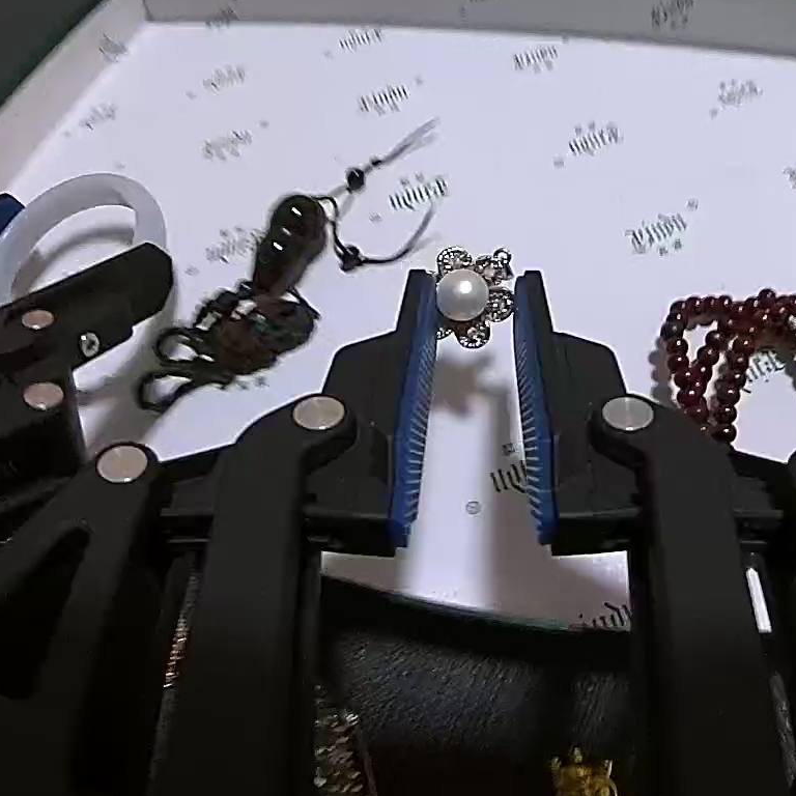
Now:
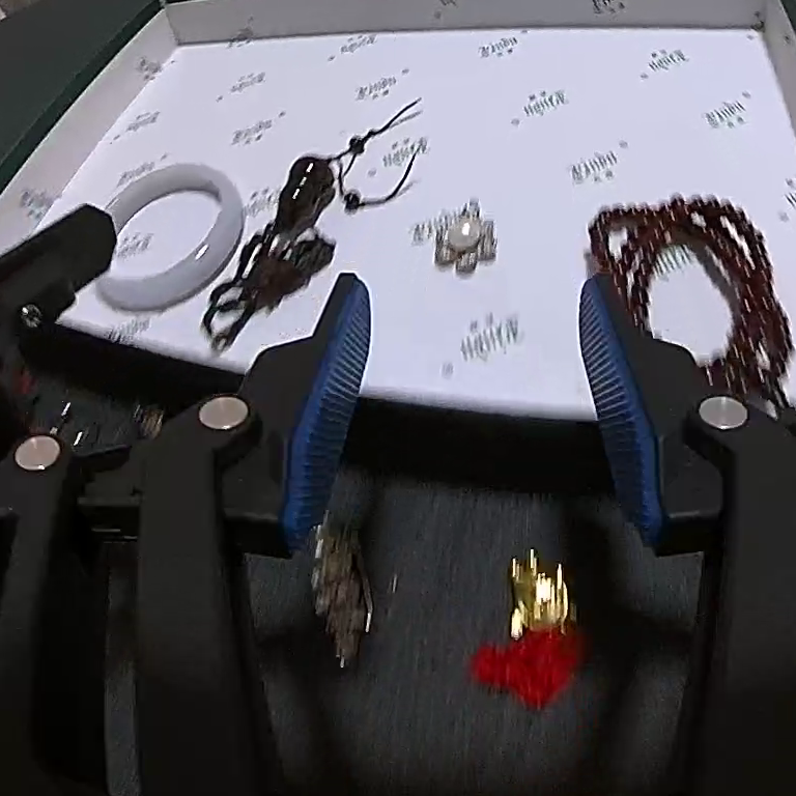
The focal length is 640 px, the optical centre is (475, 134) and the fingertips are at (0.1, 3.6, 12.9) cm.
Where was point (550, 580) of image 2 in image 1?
[597, 778]
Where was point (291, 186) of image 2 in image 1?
[274, 234]
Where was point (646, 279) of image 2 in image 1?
[729, 391]
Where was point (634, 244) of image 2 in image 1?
[714, 346]
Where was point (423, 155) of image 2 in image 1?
[442, 201]
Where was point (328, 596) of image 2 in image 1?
[327, 782]
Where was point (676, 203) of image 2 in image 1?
[766, 299]
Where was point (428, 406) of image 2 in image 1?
[438, 606]
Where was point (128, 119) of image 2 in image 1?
[82, 112]
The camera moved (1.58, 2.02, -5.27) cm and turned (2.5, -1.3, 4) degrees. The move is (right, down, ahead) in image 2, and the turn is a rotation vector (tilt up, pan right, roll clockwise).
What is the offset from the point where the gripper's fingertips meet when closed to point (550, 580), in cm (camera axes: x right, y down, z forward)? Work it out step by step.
In image 1: (597, 778)
Lens distortion: too large to triangulate
Depth by eye: about 12.2 cm
Right of the camera: about 1.8 cm
Down from the camera: about 10.4 cm
Offset = (right, down, depth) - fingertips = (1.8, 10.4, 12.2) - (0.1, 3.6, 12.9) = (1.7, 6.8, -0.7) cm
Between the fingers? no
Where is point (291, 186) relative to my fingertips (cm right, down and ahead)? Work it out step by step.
In image 1: (274, 234)
Lens distortion: small
Without the rotation = (274, 234) rotated by (-2.5, 1.3, -4) degrees = (297, 275)
Parallax in y = 275 - 186 = 89 px
Pixels from centre = 275 - 134 = 141 px
Depth = (focal length * move down - pixels from centre * move ahead) / parallax = (640 * 2.02 - 141 * (-5.27)) / 89 = (1292.8 - (-743.07)) / 89 = 2035.87 / 89 = 22.9 cm
Right of the camera: about -6.7 cm
Down from the camera: about 1.9 cm
Offset = (right, down, depth) - fingertips = (-6.7, 1.9, 22.9) - (0.1, 3.6, 12.9) = (-6.8, -1.7, 10.0) cm
Between the fingers? no
